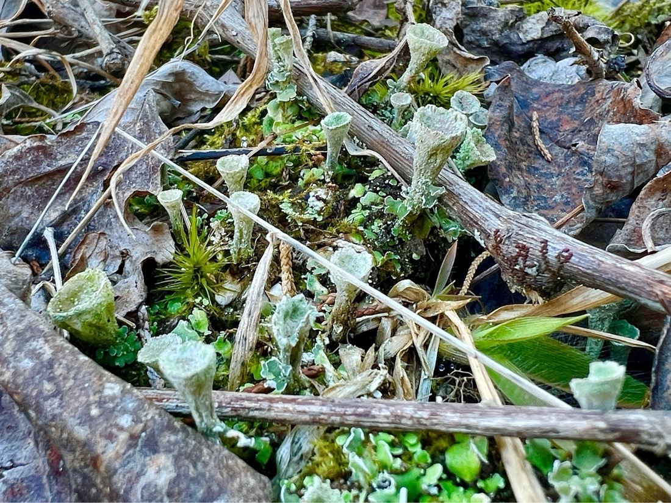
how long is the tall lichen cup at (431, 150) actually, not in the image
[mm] 17 mm
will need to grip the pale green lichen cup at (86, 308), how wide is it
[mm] 9 mm
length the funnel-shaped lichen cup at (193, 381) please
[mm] 13 mm
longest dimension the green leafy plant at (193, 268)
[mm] 17 mm
